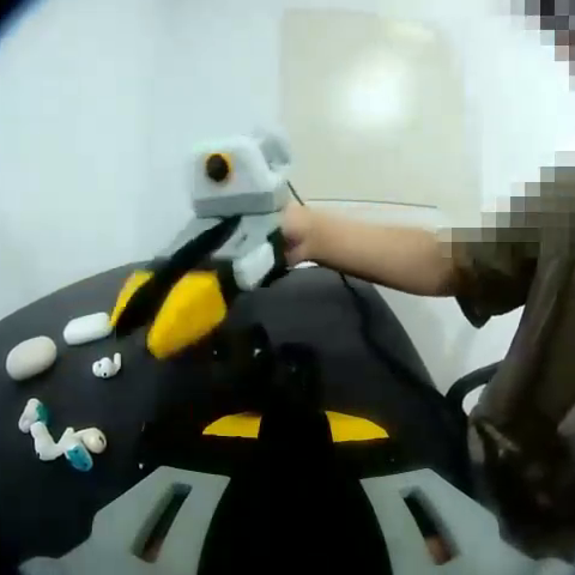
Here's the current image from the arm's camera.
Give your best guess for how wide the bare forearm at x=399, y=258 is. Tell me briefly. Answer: I'd estimate 6.4 centimeters.
